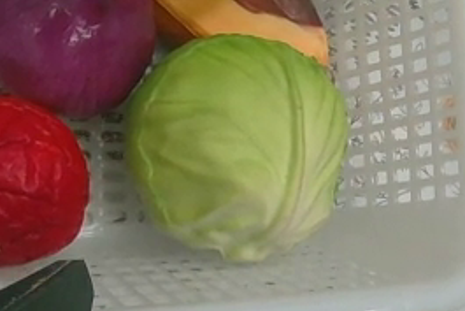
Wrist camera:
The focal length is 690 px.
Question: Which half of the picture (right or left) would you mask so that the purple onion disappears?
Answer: left

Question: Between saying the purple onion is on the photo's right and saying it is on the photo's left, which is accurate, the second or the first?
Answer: the second

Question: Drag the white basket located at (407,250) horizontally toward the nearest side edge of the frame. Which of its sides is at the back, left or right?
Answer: left

